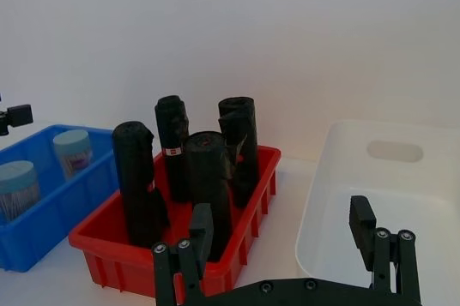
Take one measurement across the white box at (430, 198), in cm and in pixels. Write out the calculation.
Actual size ≈ 21.1 cm
Edge pixels: (421, 292), (438, 129)
Apparent size = √((438 − 421)² + (292 − 129)²) = 164 px
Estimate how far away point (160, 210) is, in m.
0.420
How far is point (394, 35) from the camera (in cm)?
49.1
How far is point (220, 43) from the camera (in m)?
0.575
